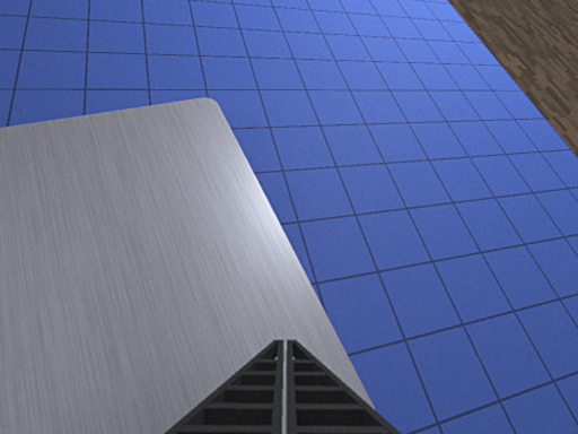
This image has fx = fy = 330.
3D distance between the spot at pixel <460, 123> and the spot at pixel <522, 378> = 12 in
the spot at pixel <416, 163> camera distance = 15 in
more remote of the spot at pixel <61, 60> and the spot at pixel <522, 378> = the spot at pixel <61, 60>
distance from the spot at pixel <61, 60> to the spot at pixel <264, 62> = 8 in
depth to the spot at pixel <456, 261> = 12 in
